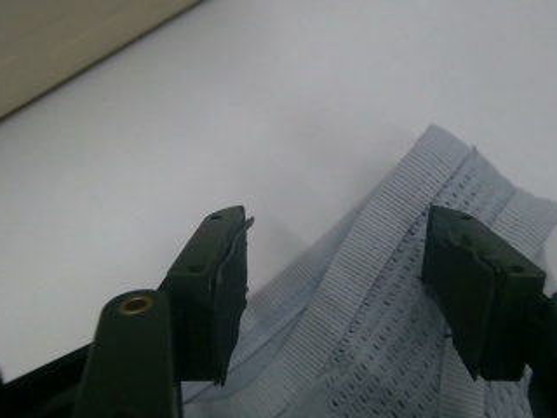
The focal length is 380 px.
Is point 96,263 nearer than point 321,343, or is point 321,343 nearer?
point 321,343

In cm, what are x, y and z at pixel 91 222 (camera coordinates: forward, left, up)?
(13.5, 6.4, -0.4)

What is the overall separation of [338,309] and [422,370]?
25 millimetres

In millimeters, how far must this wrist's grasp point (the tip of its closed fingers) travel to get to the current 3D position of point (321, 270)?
16

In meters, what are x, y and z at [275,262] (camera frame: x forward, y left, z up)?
(0.124, 0.001, -0.017)

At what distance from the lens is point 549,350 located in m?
0.06

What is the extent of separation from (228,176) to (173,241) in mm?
30

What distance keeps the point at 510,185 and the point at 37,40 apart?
6.65 inches

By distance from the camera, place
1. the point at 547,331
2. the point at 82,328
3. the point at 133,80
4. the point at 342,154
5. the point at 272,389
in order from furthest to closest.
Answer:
1. the point at 133,80
2. the point at 342,154
3. the point at 82,328
4. the point at 272,389
5. the point at 547,331

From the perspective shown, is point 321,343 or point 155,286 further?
point 155,286

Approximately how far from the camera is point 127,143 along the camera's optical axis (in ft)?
0.49

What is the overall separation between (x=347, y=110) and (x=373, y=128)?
13 millimetres

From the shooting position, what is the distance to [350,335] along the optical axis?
0.304ft

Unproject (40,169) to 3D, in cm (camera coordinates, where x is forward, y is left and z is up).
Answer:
(14.6, 8.8, 1.5)

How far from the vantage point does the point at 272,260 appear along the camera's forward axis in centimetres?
12.4

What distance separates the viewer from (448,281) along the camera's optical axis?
8.2cm

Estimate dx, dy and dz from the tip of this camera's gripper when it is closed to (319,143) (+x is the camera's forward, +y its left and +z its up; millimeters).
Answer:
(31, 1, 31)

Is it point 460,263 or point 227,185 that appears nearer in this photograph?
point 460,263

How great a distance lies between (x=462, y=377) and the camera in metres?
0.09

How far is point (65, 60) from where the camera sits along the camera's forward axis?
15.4 cm

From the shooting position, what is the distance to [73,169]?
14.5 cm

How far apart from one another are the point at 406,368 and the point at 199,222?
8.0 cm

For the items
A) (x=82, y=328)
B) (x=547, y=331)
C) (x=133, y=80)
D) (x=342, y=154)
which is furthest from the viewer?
(x=133, y=80)

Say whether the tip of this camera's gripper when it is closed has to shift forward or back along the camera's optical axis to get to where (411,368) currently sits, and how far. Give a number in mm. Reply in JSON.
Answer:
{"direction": "back", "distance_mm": 22}

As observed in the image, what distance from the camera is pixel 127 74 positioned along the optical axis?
16.5 cm

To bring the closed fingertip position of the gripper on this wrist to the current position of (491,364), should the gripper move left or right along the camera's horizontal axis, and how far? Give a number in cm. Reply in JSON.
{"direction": "right", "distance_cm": 2.4}

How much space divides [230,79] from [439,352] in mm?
128
